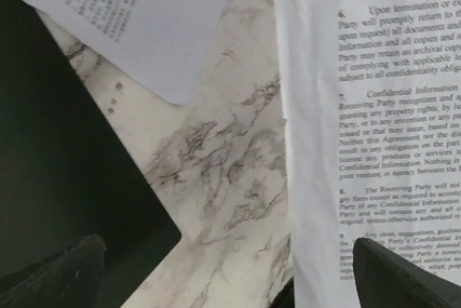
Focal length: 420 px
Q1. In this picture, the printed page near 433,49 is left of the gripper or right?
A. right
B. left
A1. A

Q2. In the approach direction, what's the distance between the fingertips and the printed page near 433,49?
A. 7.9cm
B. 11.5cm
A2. A

